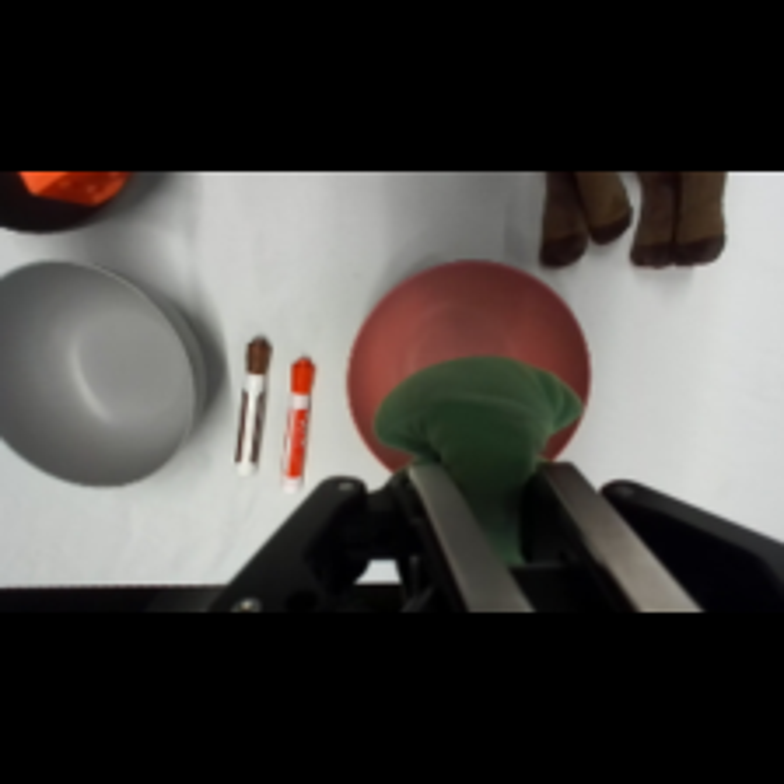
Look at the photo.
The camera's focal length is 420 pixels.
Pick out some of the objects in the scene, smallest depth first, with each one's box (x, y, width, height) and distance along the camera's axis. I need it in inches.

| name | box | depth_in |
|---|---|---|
| brown sock | [676, 172, 52, 94] | 11.1 |
| brown sock | [542, 172, 92, 94] | 12.0 |
| brown sock | [634, 172, 45, 98] | 12.2 |
| red bowl | [350, 262, 242, 210] | 13.5 |
| red marker | [284, 360, 31, 134] | 14.7 |
| gray bowl | [0, 262, 206, 224] | 14.8 |
| brown marker | [234, 340, 39, 136] | 14.9 |

